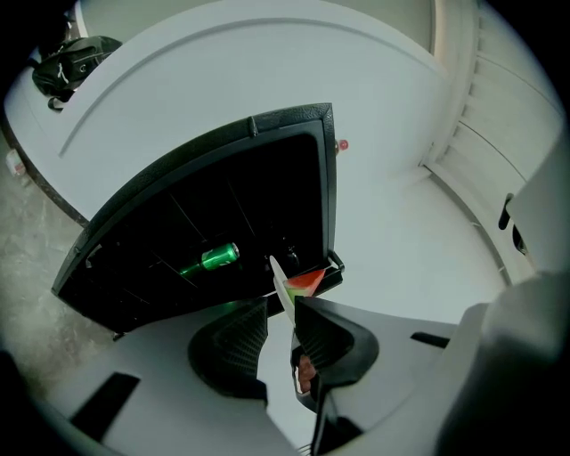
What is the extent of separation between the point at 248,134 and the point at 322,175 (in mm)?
130

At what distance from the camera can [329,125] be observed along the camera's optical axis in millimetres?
149

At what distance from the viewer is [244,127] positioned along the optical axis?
12.4 centimetres

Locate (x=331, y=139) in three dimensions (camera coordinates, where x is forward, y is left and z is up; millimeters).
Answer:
(163, -63, 125)

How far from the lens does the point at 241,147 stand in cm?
13.5

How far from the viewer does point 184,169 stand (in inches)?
4.99

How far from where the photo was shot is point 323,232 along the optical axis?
0.294 metres

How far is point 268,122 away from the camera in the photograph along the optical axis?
0.129 meters

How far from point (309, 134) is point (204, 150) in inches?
5.07

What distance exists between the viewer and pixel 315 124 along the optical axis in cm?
14.4

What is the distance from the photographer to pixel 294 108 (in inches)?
5.02

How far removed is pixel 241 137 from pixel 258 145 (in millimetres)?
21

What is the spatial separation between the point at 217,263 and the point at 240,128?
389 mm

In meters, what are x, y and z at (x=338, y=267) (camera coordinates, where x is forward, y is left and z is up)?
(0.357, -0.147, -0.110)

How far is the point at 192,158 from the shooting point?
4.86 inches

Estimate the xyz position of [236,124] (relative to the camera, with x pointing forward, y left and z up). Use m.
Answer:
(0.120, 0.055, 0.114)
